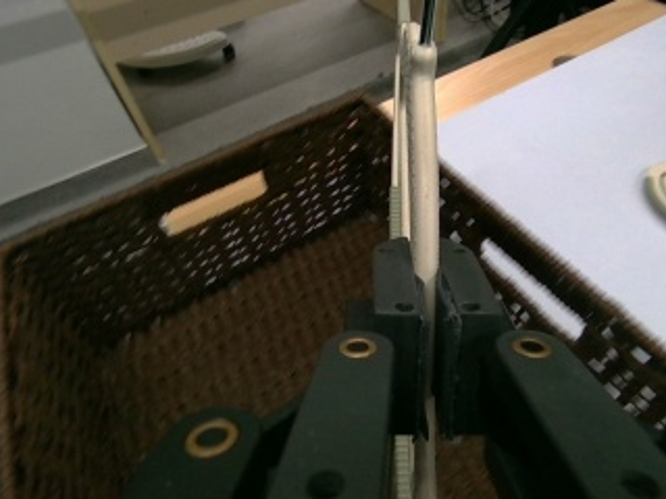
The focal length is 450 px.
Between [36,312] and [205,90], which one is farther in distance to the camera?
[205,90]

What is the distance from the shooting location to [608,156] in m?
0.437

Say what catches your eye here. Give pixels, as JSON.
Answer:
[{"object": "thin cream hanger", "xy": [419, 125]}]

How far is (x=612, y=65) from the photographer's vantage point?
0.534m

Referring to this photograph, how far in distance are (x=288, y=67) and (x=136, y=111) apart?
0.637m

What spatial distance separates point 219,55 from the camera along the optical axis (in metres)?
1.860

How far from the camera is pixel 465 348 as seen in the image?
0.247ft

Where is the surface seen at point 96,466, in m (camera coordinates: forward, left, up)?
(0.264, 0.132, -0.122)

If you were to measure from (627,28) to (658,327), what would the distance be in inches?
20.40

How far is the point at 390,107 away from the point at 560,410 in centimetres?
53.2

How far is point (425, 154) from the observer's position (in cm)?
8.5

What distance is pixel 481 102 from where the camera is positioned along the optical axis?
0.514 m

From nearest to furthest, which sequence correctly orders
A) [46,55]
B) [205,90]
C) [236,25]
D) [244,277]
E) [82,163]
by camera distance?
[244,277], [46,55], [82,163], [205,90], [236,25]

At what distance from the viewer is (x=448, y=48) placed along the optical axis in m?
1.718

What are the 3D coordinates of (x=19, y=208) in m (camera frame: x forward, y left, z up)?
(1.319, 0.859, 0.112)

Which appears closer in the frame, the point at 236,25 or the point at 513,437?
the point at 513,437

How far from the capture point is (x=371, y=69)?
168.9cm

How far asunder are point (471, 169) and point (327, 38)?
1.637 meters
